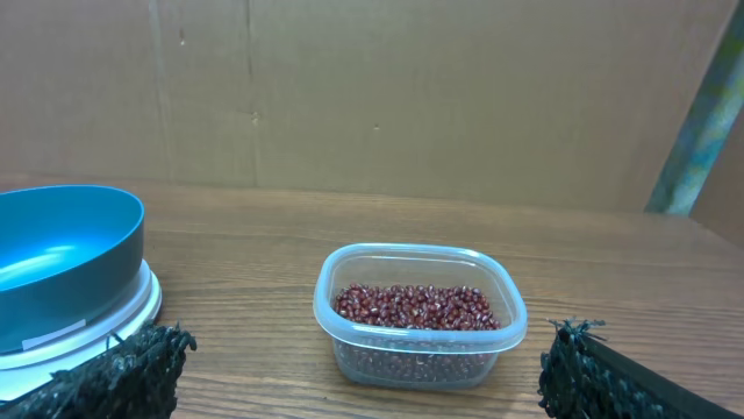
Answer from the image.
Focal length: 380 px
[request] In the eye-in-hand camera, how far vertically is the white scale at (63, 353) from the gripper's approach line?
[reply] Down by 5.2 in.
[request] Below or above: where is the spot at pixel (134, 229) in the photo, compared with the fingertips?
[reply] Above.
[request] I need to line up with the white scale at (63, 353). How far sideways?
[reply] Left by 8.5 in.
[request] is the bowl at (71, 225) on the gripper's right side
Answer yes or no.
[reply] No.
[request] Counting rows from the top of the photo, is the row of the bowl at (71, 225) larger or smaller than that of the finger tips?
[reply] Smaller.
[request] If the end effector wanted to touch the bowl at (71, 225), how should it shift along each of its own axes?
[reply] Left by 11.2 in, down by 3.6 in, forward by 9.5 in.
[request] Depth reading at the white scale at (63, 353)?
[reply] 10.4 in.
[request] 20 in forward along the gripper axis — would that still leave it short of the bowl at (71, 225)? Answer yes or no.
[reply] No.
